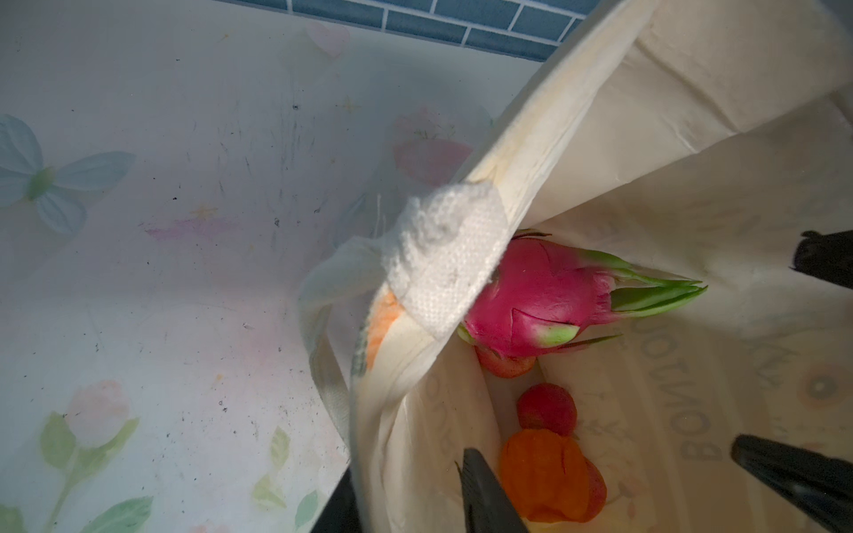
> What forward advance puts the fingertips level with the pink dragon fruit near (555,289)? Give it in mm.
104 millimeters
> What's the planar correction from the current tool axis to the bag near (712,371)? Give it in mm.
203 millimeters right; 58 millimeters down
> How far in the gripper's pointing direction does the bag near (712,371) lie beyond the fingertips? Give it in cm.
10.0 centimeters
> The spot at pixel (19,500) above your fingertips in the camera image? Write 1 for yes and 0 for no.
0
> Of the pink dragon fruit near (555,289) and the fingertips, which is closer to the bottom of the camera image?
the fingertips
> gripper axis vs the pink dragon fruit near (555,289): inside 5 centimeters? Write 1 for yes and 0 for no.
0
